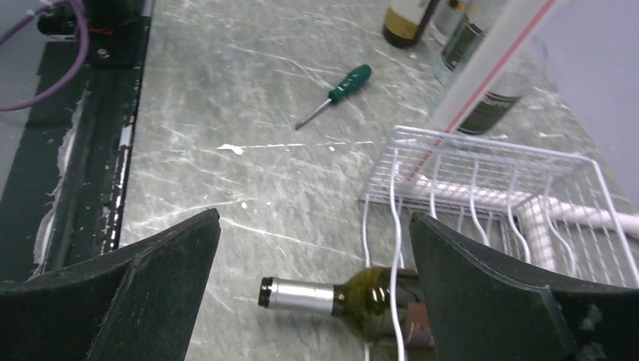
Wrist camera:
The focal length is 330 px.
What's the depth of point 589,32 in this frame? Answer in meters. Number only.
0.546
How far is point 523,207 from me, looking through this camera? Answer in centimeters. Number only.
41.8
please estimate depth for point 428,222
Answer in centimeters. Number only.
12.4
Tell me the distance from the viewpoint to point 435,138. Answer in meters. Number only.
0.307
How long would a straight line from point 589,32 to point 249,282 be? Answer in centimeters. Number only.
66.8
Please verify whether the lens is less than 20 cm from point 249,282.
No.
